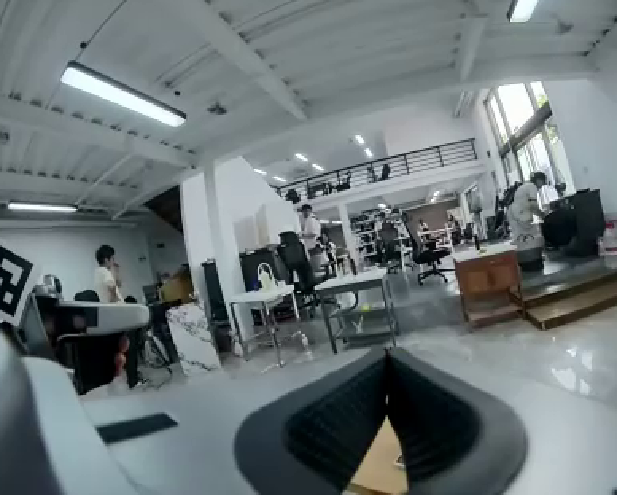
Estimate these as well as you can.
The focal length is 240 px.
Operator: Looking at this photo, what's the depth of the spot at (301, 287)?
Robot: 3.26 meters
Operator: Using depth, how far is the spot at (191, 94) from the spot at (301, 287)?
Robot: 2.56 meters
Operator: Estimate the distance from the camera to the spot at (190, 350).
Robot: 2.94 meters
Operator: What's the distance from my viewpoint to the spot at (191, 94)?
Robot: 2.26 meters
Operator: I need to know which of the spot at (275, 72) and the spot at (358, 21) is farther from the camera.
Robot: the spot at (275, 72)
